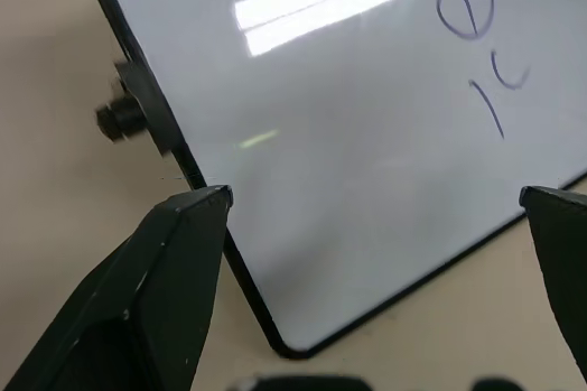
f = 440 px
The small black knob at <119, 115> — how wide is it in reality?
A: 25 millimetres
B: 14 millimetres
B
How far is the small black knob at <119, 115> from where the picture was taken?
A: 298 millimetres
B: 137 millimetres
B
